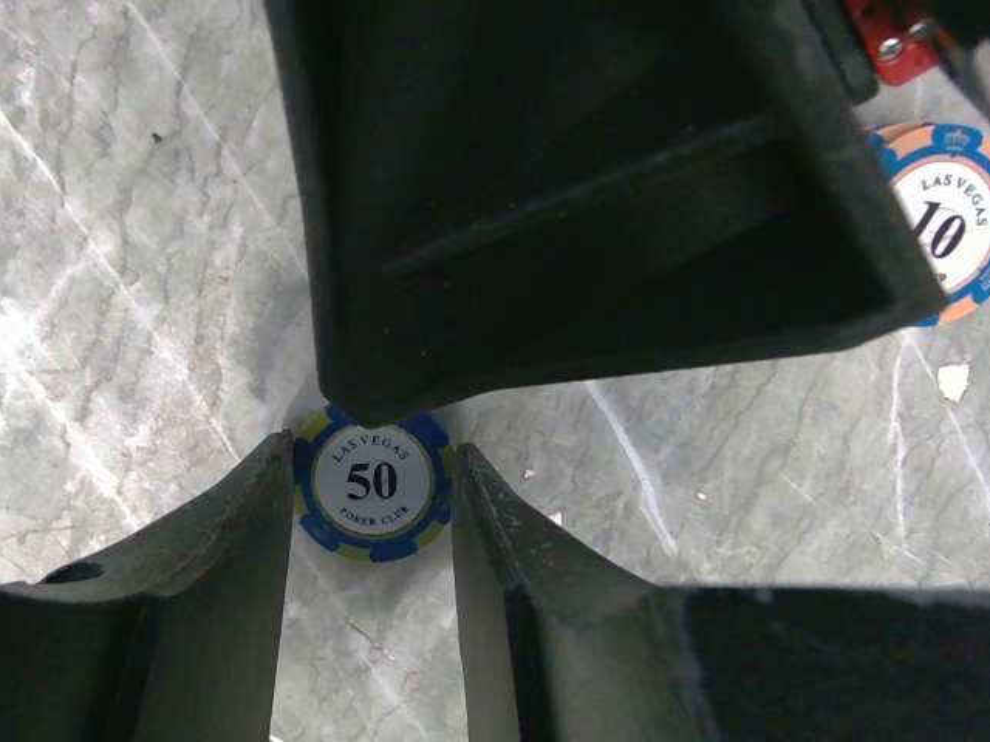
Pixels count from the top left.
claw tip to the poker chip at (950, 169) distance: 12.9 cm
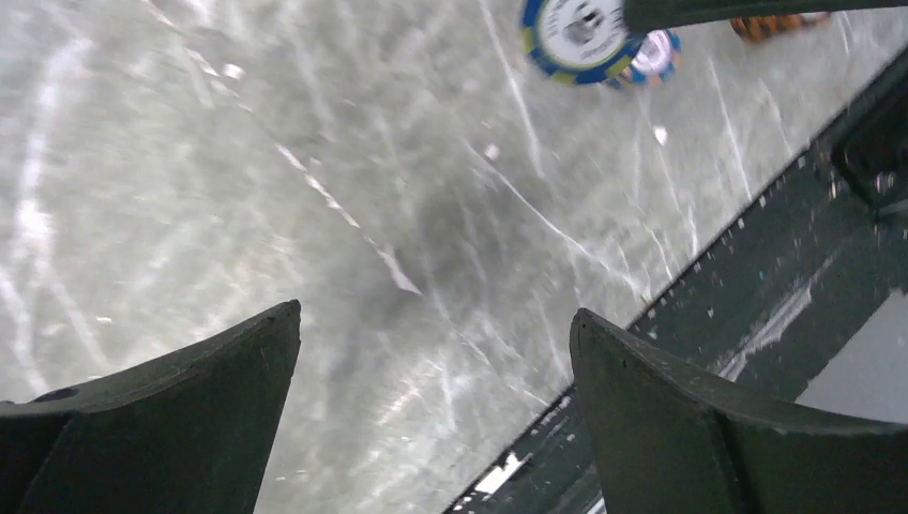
claw tip to the poker chip at (581, 47) distance: 9.8 cm
